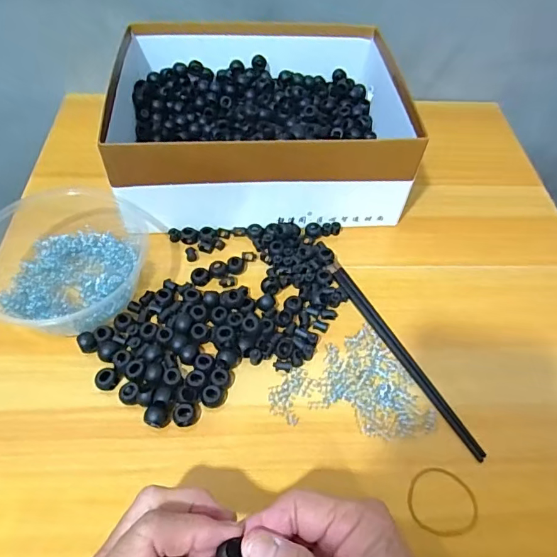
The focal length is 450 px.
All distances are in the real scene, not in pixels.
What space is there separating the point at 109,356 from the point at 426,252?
12.91 inches

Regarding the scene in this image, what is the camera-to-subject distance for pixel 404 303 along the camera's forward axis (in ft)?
1.40

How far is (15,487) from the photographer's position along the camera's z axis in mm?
316

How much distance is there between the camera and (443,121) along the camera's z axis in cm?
59.6

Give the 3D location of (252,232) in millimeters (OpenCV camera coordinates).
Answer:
(-27, -47, 463)

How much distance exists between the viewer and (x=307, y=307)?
40.9 centimetres

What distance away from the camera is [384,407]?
1.179 feet

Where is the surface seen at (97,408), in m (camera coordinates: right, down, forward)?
(-0.142, 0.101, 0.350)

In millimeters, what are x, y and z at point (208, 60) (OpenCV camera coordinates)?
(-84, -262, 538)

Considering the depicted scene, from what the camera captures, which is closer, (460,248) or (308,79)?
(460,248)

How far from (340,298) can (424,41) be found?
0.40 m

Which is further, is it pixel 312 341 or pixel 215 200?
pixel 215 200

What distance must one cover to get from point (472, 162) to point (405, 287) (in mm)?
231

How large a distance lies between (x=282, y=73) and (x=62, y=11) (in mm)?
261

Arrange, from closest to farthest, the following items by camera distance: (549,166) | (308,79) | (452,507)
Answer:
(452,507) < (308,79) < (549,166)

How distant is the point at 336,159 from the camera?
40.7 cm

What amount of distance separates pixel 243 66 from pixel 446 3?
0.27 meters

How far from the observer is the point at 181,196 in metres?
0.43

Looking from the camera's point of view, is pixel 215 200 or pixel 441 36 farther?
pixel 441 36

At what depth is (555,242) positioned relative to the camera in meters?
0.48

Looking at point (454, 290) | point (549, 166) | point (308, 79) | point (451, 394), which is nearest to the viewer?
point (451, 394)

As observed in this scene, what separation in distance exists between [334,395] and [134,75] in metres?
0.43

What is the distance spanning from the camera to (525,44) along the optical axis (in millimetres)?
586
